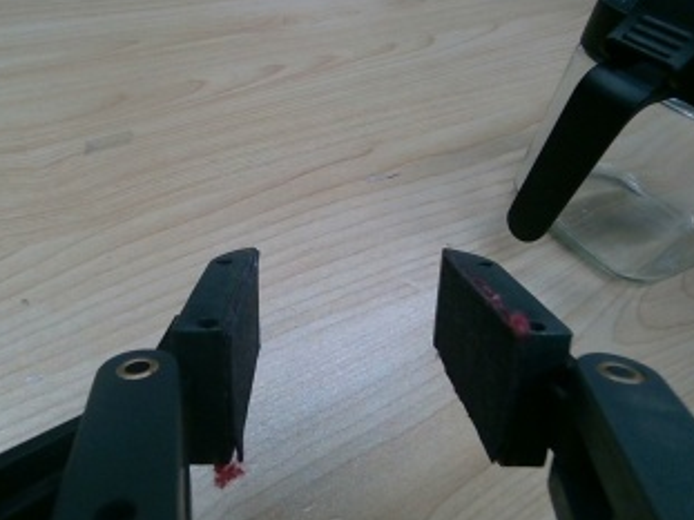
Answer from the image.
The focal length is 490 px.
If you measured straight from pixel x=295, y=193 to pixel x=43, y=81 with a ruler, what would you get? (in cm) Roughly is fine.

16cm

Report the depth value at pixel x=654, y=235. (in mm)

178mm

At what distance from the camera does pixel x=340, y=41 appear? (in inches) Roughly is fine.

13in

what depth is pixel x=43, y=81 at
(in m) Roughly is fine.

0.24m

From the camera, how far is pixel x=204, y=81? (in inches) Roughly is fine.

10in

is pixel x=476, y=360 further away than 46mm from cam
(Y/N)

Y

